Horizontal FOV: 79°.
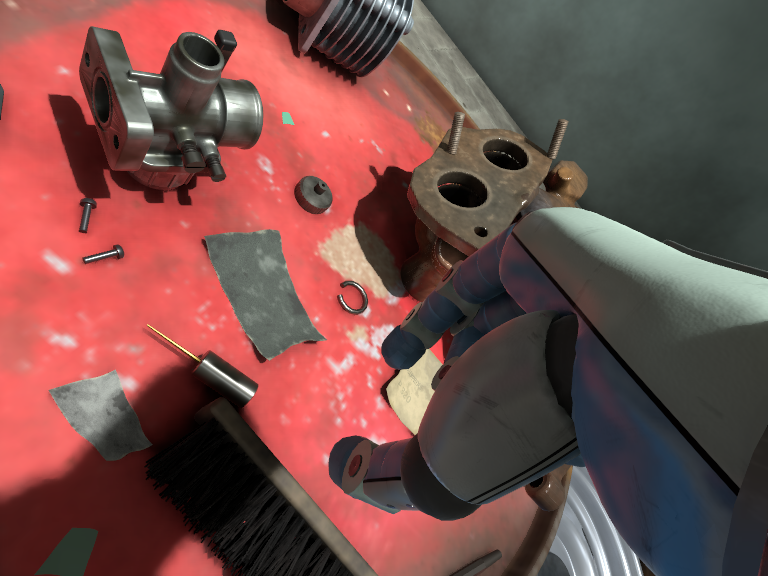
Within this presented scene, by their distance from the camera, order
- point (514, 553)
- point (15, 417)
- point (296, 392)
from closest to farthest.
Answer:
point (15, 417), point (296, 392), point (514, 553)

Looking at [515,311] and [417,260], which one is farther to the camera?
[417,260]

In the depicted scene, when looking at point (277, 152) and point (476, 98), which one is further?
point (476, 98)

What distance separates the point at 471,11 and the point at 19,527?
1.489m

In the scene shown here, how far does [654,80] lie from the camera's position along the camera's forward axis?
1234 mm

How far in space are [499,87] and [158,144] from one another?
1355 mm

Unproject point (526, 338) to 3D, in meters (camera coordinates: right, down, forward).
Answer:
(0.023, 0.008, 0.077)

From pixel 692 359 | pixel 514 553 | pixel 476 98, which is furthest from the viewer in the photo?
pixel 476 98

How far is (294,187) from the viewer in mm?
361

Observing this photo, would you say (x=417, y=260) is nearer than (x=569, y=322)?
No

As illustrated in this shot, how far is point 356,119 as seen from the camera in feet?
1.469

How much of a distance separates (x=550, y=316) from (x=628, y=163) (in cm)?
152.1

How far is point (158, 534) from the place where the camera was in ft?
0.716

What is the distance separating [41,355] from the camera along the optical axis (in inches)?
8.54

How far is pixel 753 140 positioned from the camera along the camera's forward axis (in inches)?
48.00

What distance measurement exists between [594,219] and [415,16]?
1.406 metres

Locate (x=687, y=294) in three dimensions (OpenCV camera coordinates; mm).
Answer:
(39, 1, 60)

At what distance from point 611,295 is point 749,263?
67.05 inches

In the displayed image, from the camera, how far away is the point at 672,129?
4.204 feet

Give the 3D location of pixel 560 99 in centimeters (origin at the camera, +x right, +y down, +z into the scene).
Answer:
(51.4, -54.9, 135.6)

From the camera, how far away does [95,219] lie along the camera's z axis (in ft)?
0.843

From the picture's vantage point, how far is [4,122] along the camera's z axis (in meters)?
0.247

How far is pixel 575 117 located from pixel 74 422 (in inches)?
57.62
